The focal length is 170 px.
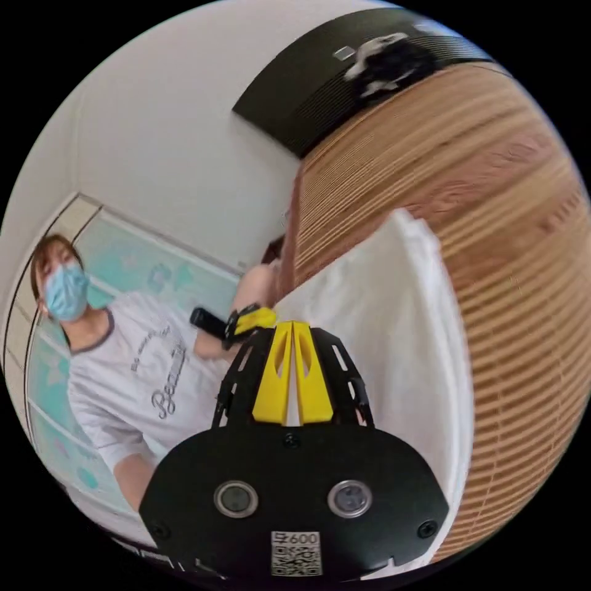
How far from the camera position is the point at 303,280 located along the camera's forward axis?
1.545 ft

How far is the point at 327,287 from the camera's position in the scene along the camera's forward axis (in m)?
0.36

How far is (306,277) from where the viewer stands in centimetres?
46.7
